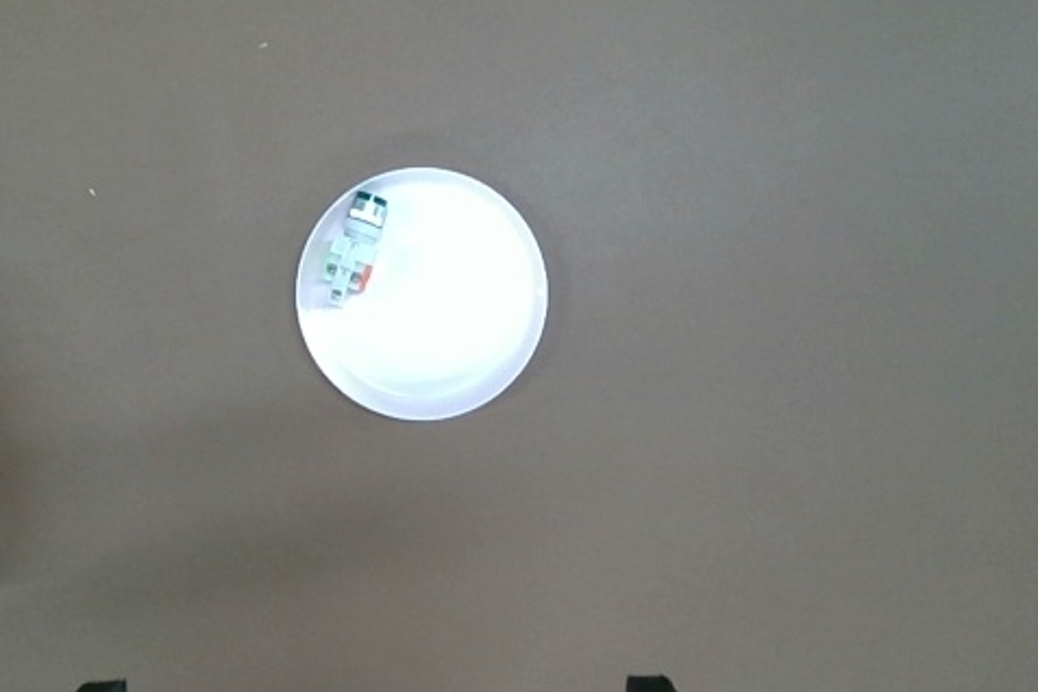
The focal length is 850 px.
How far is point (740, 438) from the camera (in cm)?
64.7
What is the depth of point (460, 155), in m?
0.620
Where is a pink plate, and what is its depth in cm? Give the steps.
Location: (464, 331)
Opposite edges: (422, 168), (422, 421)
Span in pixels = 421 - 168 = 253 px
Real span ~ 18.5 cm
Distance = focal length * real span / span in pixels = 850 * 18.5 / 253 = 62.2 cm
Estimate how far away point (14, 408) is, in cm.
64.7
